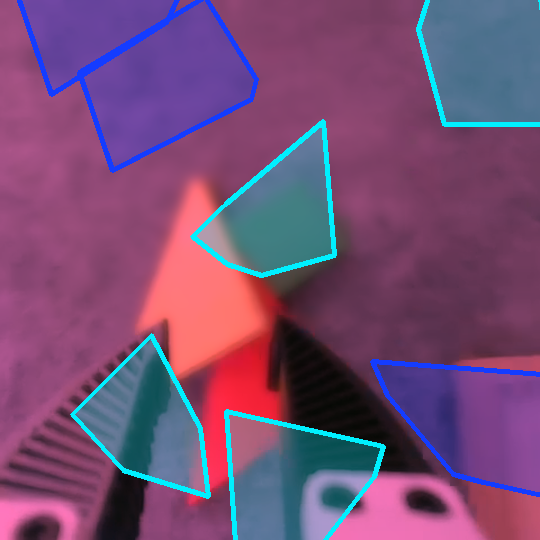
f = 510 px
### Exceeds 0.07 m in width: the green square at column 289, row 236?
no

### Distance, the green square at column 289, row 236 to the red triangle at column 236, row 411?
The green square at column 289, row 236 and the red triangle at column 236, row 411 are 0.067 m apart.

